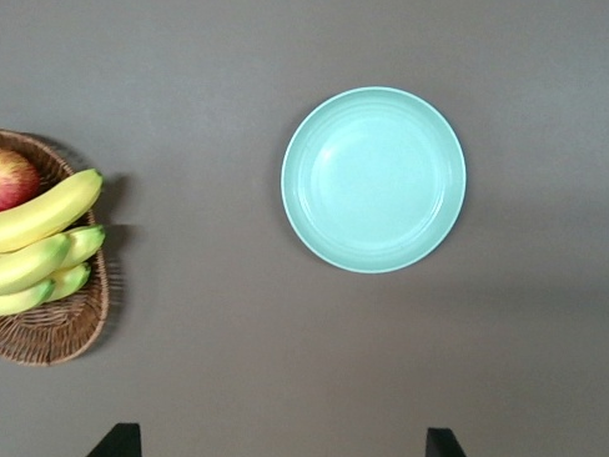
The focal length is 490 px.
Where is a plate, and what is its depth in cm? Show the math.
Location: (373, 179)
Edge pixels: (373, 86), (373, 272)
Apparent size = 272 − 86 = 186 px
Physical size ≈ 20.0 cm
Distance = focal length × physical size ÷ apparent size = 490 × 20.0 ÷ 186 = 52.7 cm
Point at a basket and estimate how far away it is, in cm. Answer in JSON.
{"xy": [49, 335], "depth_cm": 60.2}
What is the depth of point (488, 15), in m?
0.50
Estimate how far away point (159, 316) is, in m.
0.60
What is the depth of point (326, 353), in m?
0.60
